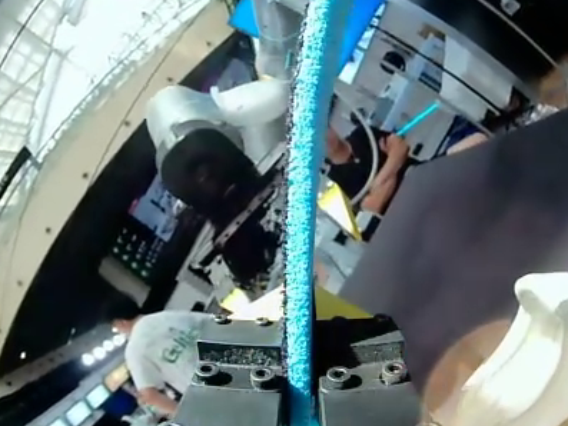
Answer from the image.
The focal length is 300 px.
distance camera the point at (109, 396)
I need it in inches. 170.4 inches
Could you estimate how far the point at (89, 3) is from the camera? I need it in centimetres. 298.2 centimetres
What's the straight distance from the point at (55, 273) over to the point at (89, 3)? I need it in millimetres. 4733 millimetres
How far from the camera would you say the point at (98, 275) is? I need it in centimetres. 508.2 centimetres
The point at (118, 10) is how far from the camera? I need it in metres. 3.480 metres
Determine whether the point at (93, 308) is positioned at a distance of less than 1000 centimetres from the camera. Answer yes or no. Yes
